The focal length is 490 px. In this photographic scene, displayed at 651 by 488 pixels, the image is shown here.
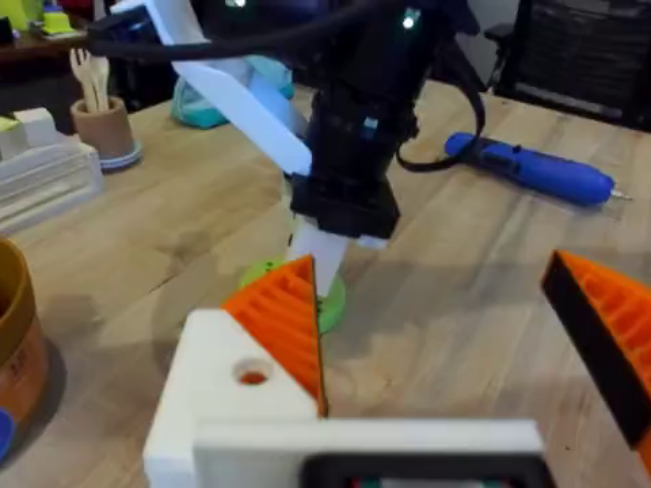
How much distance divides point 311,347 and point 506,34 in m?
1.851

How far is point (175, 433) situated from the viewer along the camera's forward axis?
0.095m

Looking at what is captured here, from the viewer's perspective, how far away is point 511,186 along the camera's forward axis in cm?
62.8

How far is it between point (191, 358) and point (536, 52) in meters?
1.825

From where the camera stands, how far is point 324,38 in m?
0.241

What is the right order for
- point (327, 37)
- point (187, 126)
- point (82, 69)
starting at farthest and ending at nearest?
point (187, 126), point (82, 69), point (327, 37)

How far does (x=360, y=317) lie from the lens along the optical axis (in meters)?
0.412

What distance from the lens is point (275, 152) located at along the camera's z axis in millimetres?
281

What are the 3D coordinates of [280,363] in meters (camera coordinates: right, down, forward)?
(-0.011, 0.028, 0.114)

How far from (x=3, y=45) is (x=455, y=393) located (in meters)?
1.466

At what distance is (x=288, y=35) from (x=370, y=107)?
0.189ft

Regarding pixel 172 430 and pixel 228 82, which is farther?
pixel 228 82

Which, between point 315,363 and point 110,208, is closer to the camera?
point 315,363

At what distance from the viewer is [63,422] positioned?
0.311m

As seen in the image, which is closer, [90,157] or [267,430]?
[267,430]

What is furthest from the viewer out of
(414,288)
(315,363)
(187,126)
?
(187,126)

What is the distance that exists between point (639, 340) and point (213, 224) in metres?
0.428

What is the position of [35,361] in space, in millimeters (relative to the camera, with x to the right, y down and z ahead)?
(-173, 70, 291)

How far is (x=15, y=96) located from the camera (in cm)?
146.0

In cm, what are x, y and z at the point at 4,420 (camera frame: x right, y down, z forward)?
(-17.7, 9.8, 26.8)

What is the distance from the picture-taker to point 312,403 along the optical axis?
102 mm

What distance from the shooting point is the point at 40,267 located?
1.412ft

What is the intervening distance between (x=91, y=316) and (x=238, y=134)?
1.233 ft
